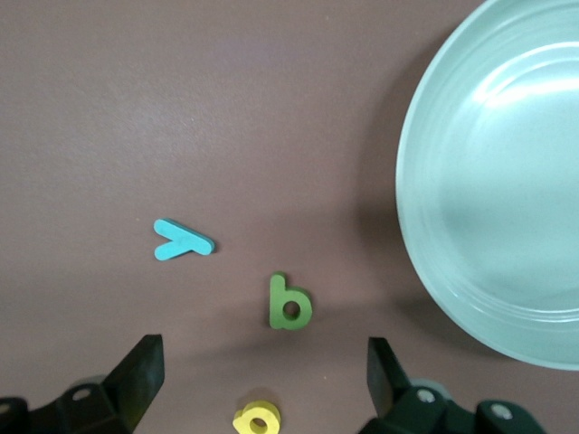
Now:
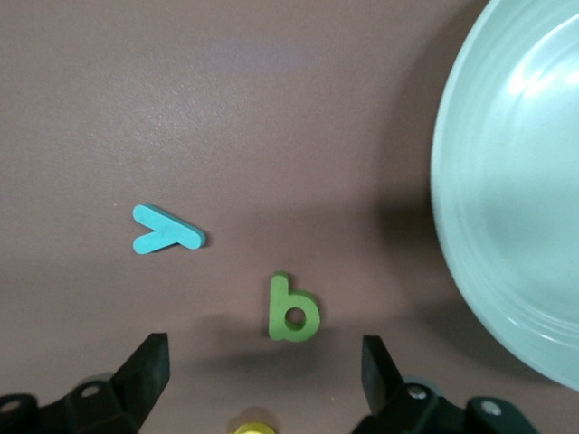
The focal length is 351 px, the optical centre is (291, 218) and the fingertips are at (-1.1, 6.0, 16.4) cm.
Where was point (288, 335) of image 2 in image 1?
[286, 324]
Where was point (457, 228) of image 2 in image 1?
[420, 232]
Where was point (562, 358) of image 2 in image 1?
[511, 336]
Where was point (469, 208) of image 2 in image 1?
[432, 214]
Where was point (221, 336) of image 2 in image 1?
[228, 328]
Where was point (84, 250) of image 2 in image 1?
[113, 258]
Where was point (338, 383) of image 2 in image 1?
[329, 365]
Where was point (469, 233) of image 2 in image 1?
[432, 236]
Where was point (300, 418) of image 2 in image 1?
[298, 395]
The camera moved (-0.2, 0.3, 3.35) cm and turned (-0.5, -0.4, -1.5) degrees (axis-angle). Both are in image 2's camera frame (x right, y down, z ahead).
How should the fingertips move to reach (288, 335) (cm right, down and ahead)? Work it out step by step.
In image 1: (286, 324)
Lens distortion: small, but the point shifts too little to triangulate reliably
Depth ≈ 16.8 cm
Right of the camera = (x - centre x) · depth / focal length = (288 - 291) · 16.8 / 351 = -0.1 cm
Down from the camera = (y - centre y) · depth / focal length = (335 - 218) · 16.8 / 351 = 5.6 cm
From the fingertips = (right, down, depth) - fingertips = (-0.1, 5.6, 16.8) - (-1.1, 6.0, 16.4) = (1.0, -0.4, 0.4) cm
Between the fingers? yes
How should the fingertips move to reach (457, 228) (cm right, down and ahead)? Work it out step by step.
In image 1: (420, 232)
Lens distortion: small
With the camera's turn undone = (420, 232) rotated by (0.5, 0.4, 1.5) degrees = (422, 232)
Shift in x = 422 - 457 = -35 px
Pixels from centre = 422 - 291 = 131 px
Depth = (focal length · move right - pixels from centre · move ahead) / shift = (351 · (-0.2) - 131 · 3.35) / (-35) = (-70.2 - 438.85) / (-35) = -509.05 / (-35) = 14.5 cm
Right of the camera = (x - centre x) · depth / focal length = (457 - 291) · 14.5 / 351 = 6.9 cm
Down from the camera = (y - centre y) · depth / focal length = (228 - 218) · 14.5 / 351 = 0.4 cm
From the fingertips = (right, down, depth) - fingertips = (6.9, 0.4, 14.5) - (-1.1, 6.0, 16.4) = (8.0, -5.6, -1.9) cm
Between the fingers? no
